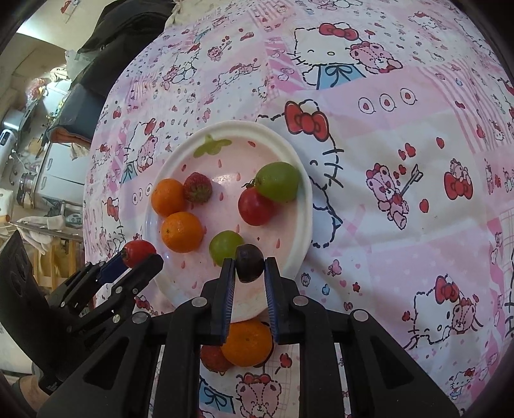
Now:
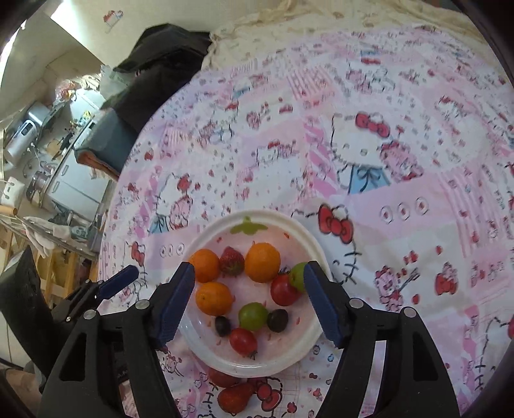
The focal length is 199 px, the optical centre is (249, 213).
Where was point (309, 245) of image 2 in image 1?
[278, 148]
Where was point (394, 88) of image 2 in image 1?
[361, 5]
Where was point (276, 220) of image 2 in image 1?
[239, 130]
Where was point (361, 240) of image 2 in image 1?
[340, 133]
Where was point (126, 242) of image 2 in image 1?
[102, 201]
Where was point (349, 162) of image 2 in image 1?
[315, 64]
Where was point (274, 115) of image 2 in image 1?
[235, 44]
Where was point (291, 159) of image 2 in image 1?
[252, 73]
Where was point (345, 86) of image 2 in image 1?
[307, 7]
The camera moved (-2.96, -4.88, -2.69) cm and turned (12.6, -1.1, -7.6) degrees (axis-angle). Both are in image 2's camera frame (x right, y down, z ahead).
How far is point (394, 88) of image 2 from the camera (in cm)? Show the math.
Match in image 1: (361, 5)
Lens distortion: too large to triangulate
Depth ≈ 21.1 cm
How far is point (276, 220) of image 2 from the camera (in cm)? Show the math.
Match in image 1: (239, 130)
Lens distortion: too large to triangulate
Depth ≈ 22.5 cm
